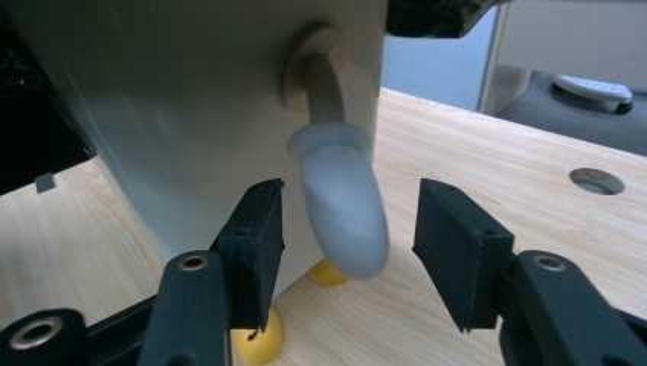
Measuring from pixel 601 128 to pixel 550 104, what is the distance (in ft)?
0.951

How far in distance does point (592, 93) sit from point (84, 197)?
204.5cm

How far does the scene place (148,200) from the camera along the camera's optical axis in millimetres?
150

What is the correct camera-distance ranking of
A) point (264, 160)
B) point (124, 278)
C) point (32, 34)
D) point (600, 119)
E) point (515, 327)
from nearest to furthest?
point (515, 327) < point (32, 34) < point (264, 160) < point (124, 278) < point (600, 119)

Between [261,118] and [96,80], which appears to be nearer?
[96,80]

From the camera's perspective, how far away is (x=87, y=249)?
348mm

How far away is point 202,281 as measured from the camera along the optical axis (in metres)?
0.061

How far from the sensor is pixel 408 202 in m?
0.364

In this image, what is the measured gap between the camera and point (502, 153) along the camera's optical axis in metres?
0.421

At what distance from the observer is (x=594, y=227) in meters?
0.312

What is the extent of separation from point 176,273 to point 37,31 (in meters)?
0.098

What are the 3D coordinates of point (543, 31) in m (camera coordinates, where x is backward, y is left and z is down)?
(-1.236, -0.833, -0.571)

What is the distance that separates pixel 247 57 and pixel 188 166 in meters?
0.052

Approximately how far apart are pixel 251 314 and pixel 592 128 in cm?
189.6

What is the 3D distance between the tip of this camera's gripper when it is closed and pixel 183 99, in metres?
0.072

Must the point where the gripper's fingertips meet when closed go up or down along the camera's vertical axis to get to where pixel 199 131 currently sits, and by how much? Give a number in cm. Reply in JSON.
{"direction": "up", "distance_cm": 2.7}

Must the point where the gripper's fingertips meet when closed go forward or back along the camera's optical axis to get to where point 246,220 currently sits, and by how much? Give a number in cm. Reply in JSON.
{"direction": "back", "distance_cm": 3.4}

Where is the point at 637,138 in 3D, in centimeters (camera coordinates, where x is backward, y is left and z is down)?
(-140.0, -133.7, -19.1)

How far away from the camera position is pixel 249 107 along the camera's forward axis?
5.61 inches

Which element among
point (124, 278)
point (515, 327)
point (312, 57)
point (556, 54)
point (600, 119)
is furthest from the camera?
point (600, 119)

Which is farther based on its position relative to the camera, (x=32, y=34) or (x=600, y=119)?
(x=600, y=119)

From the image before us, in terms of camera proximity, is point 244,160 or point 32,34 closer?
point 32,34

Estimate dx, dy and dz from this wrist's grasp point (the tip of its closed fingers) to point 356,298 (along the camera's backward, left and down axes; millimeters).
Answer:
(-163, -19, 90)

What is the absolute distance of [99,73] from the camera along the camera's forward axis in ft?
0.364

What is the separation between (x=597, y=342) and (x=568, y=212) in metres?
0.350

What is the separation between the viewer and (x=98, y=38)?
0.103m

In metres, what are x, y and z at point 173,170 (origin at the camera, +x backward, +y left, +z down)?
(-0.139, 0.063, -0.005)
